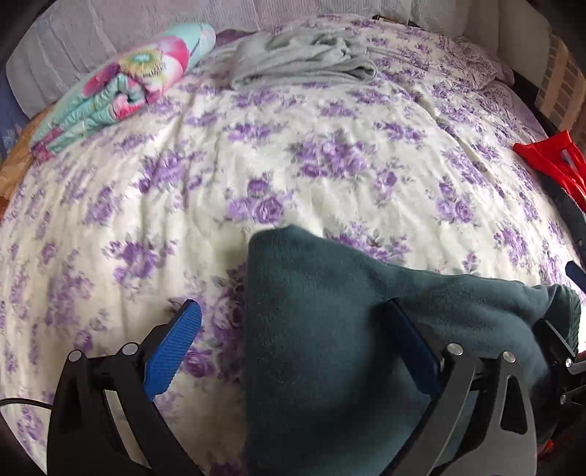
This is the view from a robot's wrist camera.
Operator: What's the z-distance of the teal pants at pixel (330, 330) from the camera? Use a full sentence.
Robot: The distance from the camera to the teal pants at pixel (330, 330) is 9 cm.
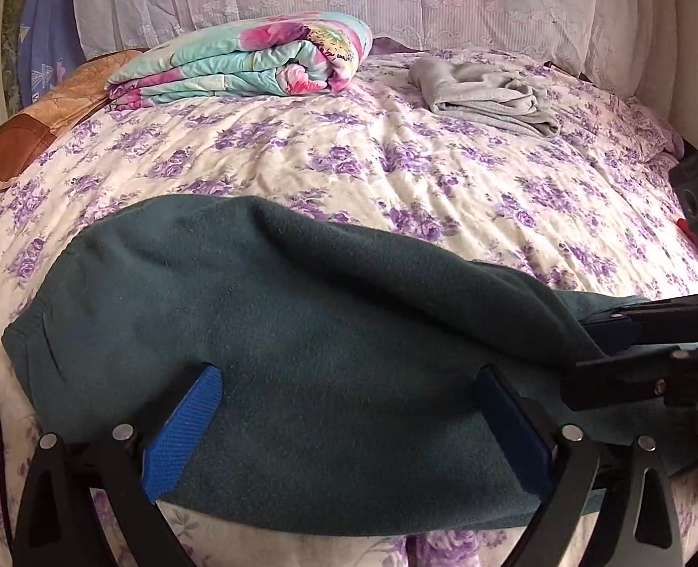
Operator: What's the z-distance of the crumpled grey garment at pixel (487, 91) from the camera? Use a full sentence.
Robot: The distance from the camera to the crumpled grey garment at pixel (487, 91) is 37 cm.
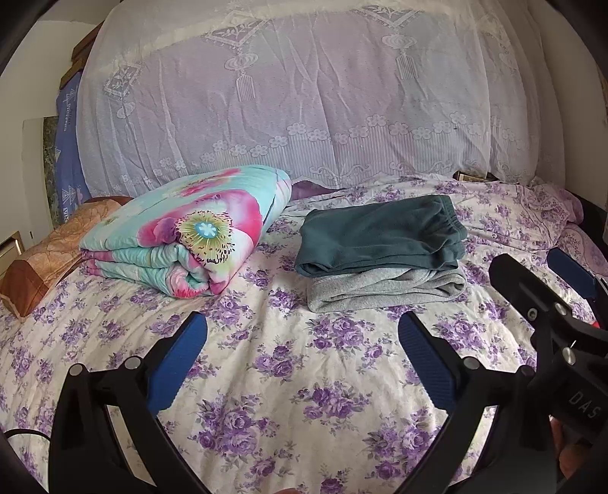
Operator: What's the z-distance of the folded grey fleece pants at pixel (384, 291) from the camera? Use a full sentence.
Robot: The distance from the camera to the folded grey fleece pants at pixel (384, 291) is 31 cm.
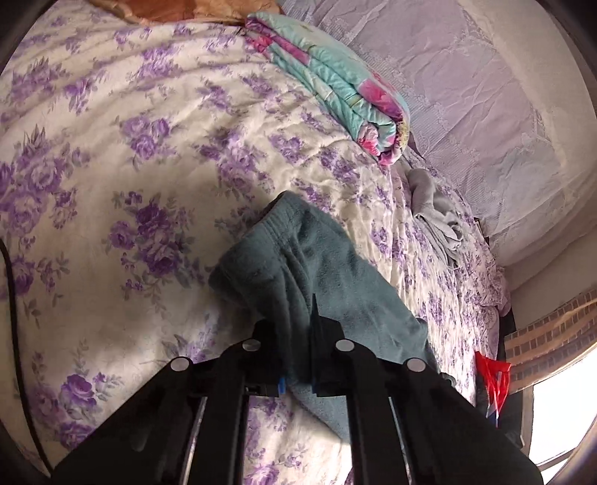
Operator: What's the z-distance of the pants at pixel (336, 276) from the camera? Use a full sentence.
Robot: The distance from the camera to the pants at pixel (336, 276) is 16 cm.
